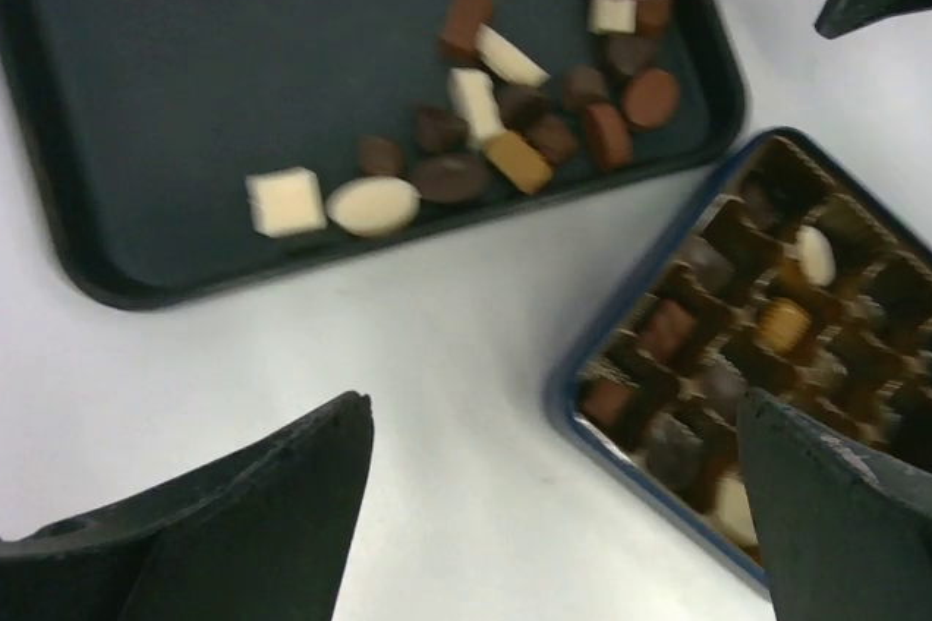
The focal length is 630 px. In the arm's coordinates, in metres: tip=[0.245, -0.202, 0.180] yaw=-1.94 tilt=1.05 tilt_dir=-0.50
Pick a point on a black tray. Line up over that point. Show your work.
Black tray: at (200, 79)
Going straight down, the gripper lands at: (479, 411)
Error right in the picture: about -0.138 m
Error up in the picture: about 0.161 m
Picture right, in the arm's axes = (cos(yaw), sin(yaw)) = (cos(-1.94), sin(-1.94)) = (-0.361, -0.933)
Picture up, in the arm's axes = (-sin(yaw), cos(yaw)) = (0.933, -0.361)
Move = error right * picture right + error up * picture up = -0.138 * (-0.361, -0.933) + 0.161 * (0.933, -0.361) = (0.200, 0.071) m
Target = tip + move = (0.245, -0.202) + (0.200, 0.071) = (0.445, -0.131) m
Distance to move = sqrt(0.200^2 + 0.071^2) = 0.212 m
Lined up already (within 0.02 m)? 0.212 >= 0.02, so no
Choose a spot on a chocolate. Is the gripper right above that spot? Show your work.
Chocolate: at (449, 177)
Going straight down, the gripper lands at: (479, 411)
Error right in the picture: about -0.019 m
Error up in the picture: about 0.112 m
Picture right, in the arm's axes = (cos(yaw), sin(yaw)) = (cos(-1.94), sin(-1.94)) = (-0.361, -0.933)
Picture up, in the arm's axes = (-sin(yaw), cos(yaw)) = (0.933, -0.361)
Move = error right * picture right + error up * picture up = -0.019 * (-0.361, -0.933) + 0.112 * (0.933, -0.361) = (0.111, -0.023) m
Target = tip + move = (0.245, -0.202) + (0.111, -0.023) = (0.356, -0.225) m
Distance to move = sqrt(0.111^2 + (-0.023)^2) = 0.113 m
Lined up (within 0.02 m)? 0.113 >= 0.02, so no
